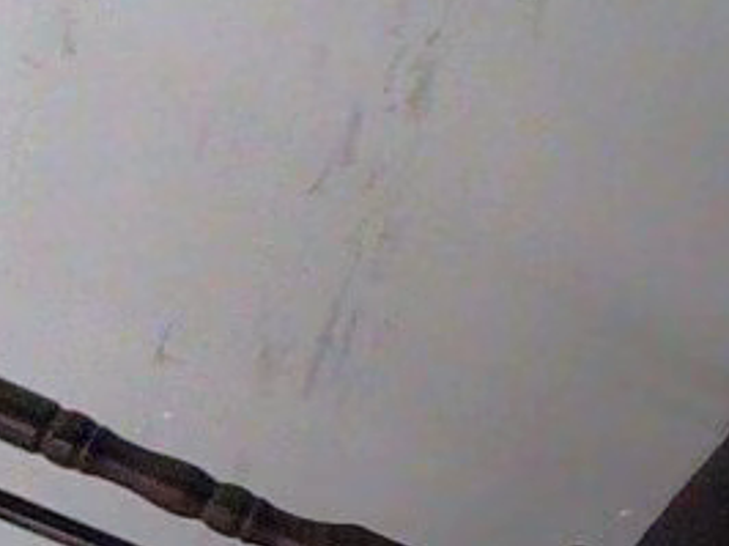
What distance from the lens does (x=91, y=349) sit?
472 mm

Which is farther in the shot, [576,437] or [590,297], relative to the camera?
[576,437]

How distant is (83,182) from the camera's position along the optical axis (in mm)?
424

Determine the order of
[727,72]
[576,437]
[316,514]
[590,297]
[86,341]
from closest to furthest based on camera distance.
[727,72], [590,297], [576,437], [86,341], [316,514]

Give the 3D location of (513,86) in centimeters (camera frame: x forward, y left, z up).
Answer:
(36.0, -5.0, 6.0)

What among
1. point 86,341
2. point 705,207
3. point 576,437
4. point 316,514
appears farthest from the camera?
point 316,514

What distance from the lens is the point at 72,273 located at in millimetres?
451

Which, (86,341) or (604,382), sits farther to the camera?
(86,341)

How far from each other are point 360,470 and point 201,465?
0.074 metres

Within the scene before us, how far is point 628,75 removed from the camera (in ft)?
1.141

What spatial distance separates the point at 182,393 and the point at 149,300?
0.157 ft

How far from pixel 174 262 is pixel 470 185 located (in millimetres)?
123

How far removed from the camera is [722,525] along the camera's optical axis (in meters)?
0.377

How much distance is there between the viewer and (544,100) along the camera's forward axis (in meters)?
0.360

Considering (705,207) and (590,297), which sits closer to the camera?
(705,207)

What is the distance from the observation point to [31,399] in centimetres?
26.4

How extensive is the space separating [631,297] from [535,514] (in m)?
0.124

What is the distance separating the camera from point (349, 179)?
0.396 m

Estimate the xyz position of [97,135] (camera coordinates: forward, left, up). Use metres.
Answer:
(0.411, 0.091, 0.046)

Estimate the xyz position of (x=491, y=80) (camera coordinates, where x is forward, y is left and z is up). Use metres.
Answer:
(0.361, -0.043, 0.062)

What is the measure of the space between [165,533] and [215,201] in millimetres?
197

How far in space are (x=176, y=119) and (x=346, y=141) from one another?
6.0cm

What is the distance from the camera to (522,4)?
345mm
